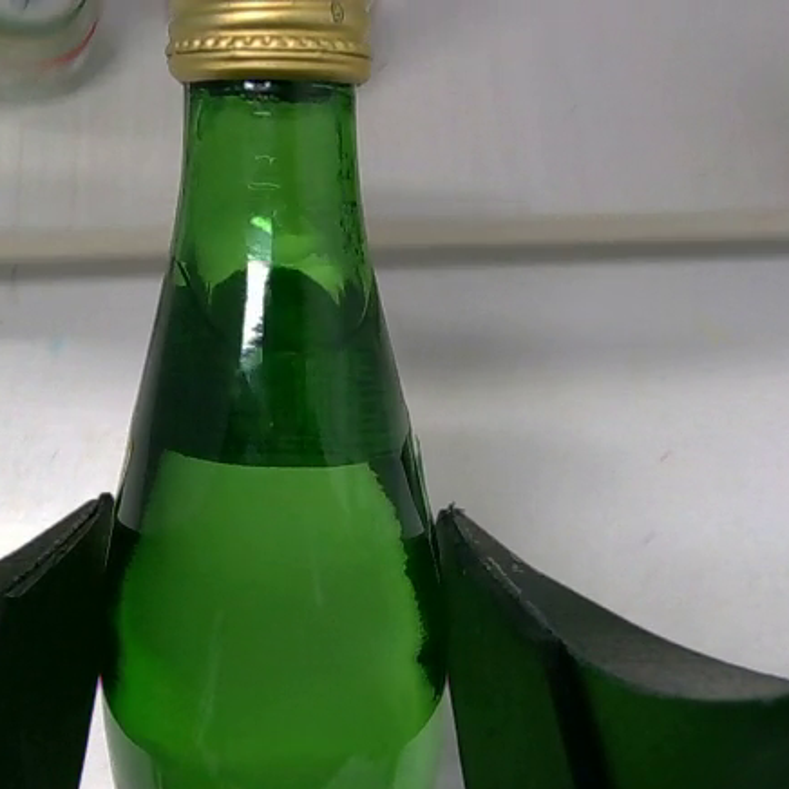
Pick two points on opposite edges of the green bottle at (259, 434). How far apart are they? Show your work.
Physical span ≈ 4.7 cm
Edge pixels: (131, 434), (411, 434)
Apparent span = 411 - 131 = 280 px
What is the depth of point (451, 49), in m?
0.245
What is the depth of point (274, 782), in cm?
11.2
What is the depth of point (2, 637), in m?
0.086
